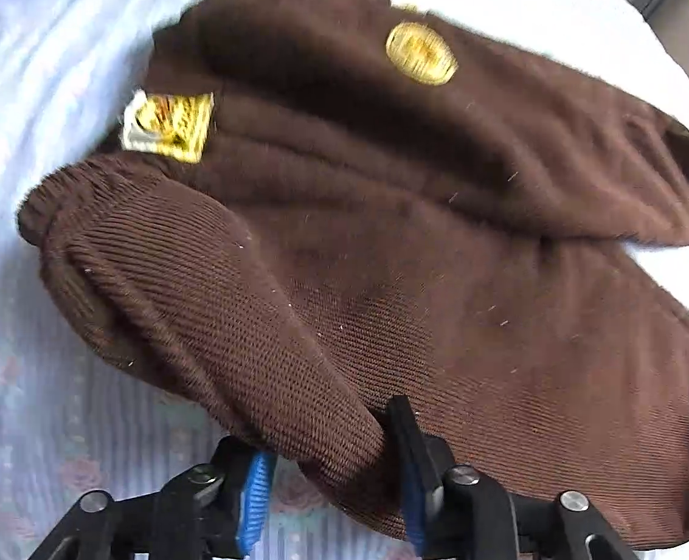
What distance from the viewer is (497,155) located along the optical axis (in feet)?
0.539

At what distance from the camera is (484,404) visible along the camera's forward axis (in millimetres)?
139

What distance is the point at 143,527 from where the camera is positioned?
0.058 metres

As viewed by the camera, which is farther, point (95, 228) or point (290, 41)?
point (290, 41)

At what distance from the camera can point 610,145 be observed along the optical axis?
0.204 m

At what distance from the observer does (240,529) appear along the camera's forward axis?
0.062m

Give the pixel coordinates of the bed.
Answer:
(2,276)

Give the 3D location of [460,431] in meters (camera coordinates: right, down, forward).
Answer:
(0.045, 0.057, 0.131)

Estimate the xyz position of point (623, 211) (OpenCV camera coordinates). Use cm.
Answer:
(18.4, -4.9, 19.4)

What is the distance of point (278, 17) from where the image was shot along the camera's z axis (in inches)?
5.90

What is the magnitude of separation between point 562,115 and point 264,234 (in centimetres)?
20.0

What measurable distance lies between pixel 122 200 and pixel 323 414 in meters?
0.090

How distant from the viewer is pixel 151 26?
0.651 feet

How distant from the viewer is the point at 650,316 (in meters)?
0.188

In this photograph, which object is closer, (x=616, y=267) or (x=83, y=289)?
(x=83, y=289)

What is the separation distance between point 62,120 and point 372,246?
0.662 feet

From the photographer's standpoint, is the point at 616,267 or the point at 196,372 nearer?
the point at 196,372
